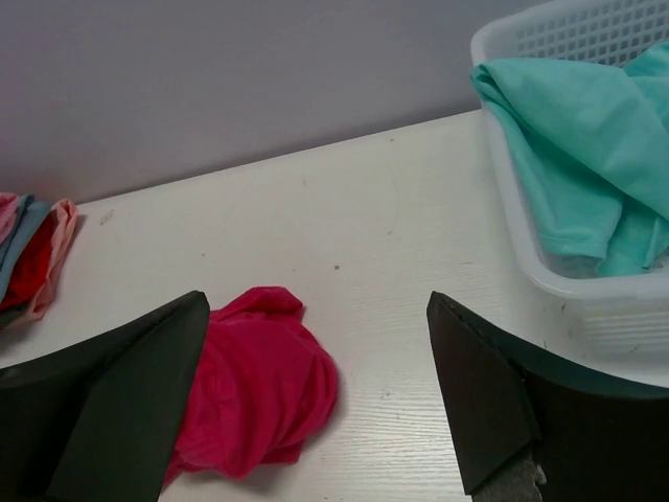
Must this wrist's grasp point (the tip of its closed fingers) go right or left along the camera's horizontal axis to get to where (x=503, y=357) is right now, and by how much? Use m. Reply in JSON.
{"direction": "right", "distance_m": 0.043}

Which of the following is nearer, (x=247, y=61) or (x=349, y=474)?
(x=349, y=474)

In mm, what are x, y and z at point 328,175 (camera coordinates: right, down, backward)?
(-10, -111, -561)

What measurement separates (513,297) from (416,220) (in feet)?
0.458

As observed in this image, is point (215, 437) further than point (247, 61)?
No

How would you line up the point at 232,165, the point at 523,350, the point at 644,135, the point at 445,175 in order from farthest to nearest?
the point at 232,165, the point at 445,175, the point at 644,135, the point at 523,350

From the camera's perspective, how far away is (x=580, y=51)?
0.436 meters

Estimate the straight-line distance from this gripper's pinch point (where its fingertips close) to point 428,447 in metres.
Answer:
0.252

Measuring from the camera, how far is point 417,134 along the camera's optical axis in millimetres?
544

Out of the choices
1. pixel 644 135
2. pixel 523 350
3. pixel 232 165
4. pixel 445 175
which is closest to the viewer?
pixel 523 350

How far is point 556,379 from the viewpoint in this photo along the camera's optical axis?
2.89 inches

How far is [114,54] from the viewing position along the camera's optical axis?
49.6cm

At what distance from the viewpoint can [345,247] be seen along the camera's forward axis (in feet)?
1.584

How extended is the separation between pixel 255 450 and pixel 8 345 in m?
0.508

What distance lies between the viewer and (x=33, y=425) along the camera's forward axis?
63mm

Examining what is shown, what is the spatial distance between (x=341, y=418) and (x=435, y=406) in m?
0.087

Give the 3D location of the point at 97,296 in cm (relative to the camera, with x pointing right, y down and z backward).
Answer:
(-34.9, 5.9, -59.5)

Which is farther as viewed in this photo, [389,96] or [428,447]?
[389,96]

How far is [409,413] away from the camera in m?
0.359

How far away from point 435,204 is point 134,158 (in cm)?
47.7

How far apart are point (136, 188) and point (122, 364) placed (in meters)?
0.698

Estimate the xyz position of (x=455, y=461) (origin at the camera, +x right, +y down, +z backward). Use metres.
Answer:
(0.096, 0.165, -0.326)

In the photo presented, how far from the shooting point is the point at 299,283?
477mm

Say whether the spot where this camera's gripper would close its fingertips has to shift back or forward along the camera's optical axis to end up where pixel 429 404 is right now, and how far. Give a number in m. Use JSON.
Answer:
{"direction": "forward", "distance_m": 0.208}

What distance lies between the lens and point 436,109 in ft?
1.771

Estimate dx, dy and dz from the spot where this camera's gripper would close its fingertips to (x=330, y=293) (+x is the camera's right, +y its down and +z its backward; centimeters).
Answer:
(0.1, 2.4, -30.5)

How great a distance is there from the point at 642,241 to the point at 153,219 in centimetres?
63.1
